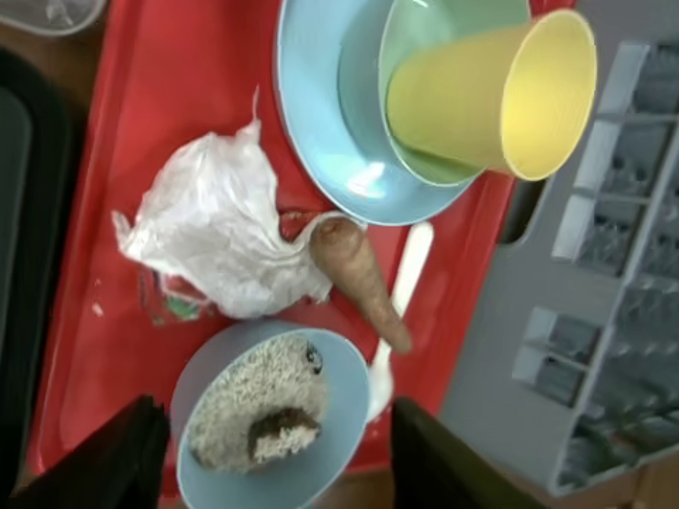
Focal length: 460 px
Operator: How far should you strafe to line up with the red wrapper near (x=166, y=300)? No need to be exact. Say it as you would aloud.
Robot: six centimetres left
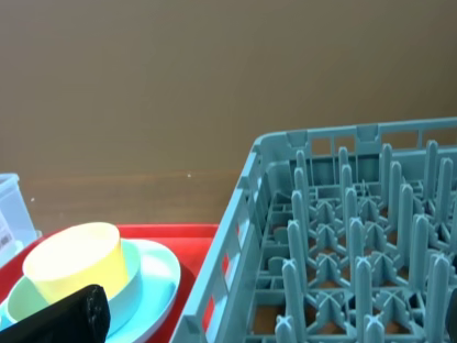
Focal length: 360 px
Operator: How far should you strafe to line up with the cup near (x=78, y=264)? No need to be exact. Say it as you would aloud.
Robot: sixteen centimetres left
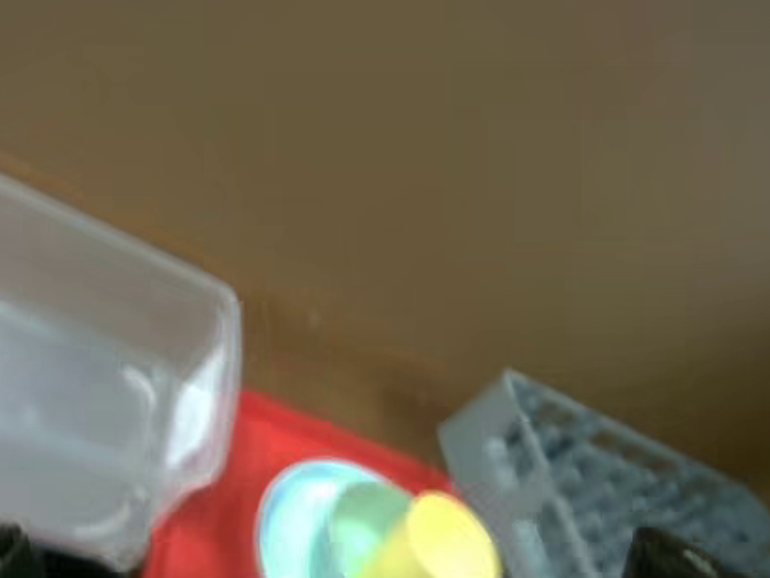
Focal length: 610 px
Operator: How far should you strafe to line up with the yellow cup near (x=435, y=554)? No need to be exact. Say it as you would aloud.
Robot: seven centimetres right
